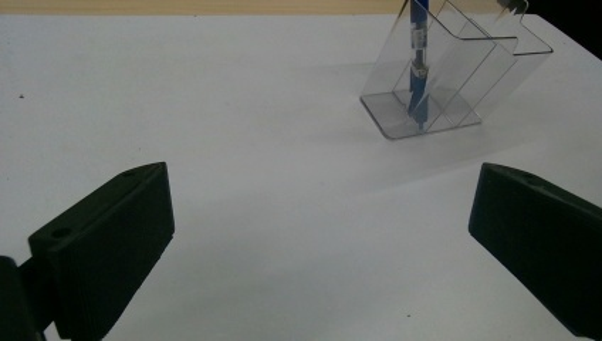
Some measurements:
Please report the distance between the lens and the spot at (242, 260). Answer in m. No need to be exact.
The depth of the spot at (242, 260) is 0.19 meters.
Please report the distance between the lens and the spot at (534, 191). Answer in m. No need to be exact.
The depth of the spot at (534, 191) is 0.08 meters.
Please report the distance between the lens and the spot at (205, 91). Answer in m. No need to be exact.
The depth of the spot at (205, 91) is 0.26 meters.
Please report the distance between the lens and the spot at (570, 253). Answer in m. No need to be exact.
The depth of the spot at (570, 253) is 0.07 meters.
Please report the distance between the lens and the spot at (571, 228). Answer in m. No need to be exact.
The depth of the spot at (571, 228) is 0.07 meters.
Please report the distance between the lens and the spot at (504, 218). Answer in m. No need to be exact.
The depth of the spot at (504, 218) is 0.08 meters.
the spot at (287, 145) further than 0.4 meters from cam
Nope.
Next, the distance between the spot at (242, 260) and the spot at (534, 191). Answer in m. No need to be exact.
The actual distance between the spot at (242, 260) and the spot at (534, 191) is close to 0.15 meters.
